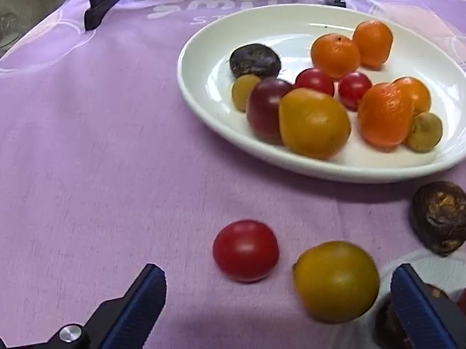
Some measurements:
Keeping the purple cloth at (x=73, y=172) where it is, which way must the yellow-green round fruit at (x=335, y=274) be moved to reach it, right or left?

left

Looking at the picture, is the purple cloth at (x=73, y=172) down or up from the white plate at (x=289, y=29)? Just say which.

down

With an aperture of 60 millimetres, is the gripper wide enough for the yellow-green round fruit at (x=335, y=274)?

yes

